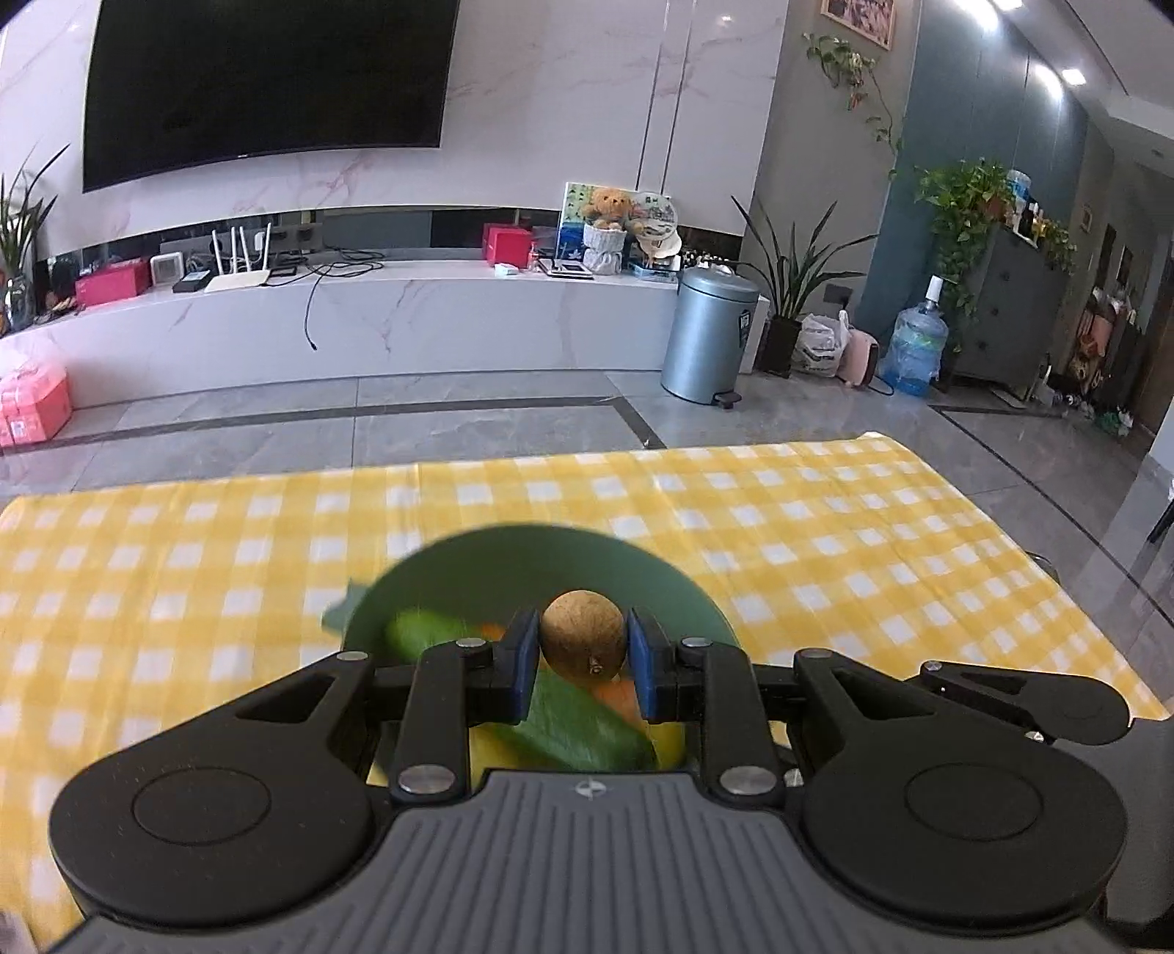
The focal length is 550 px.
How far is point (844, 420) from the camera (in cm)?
176.1
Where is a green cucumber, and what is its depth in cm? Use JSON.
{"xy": [588, 727], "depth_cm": 19.2}
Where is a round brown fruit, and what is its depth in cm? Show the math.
Location: (584, 635)
Opposite edges: (584, 589), (584, 687)
Size in pixels = 687 − 589 = 98 px
Real size ≈ 2.8 cm
Distance = focal length × real size / size in pixels = 550 × 2.8 / 98 = 15.7 cm
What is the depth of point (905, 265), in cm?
211.9
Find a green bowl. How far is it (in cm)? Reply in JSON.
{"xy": [661, 580], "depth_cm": 30.7}
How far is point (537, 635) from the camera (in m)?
0.139
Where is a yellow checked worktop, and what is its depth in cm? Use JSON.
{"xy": [844, 529], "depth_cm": 49.9}
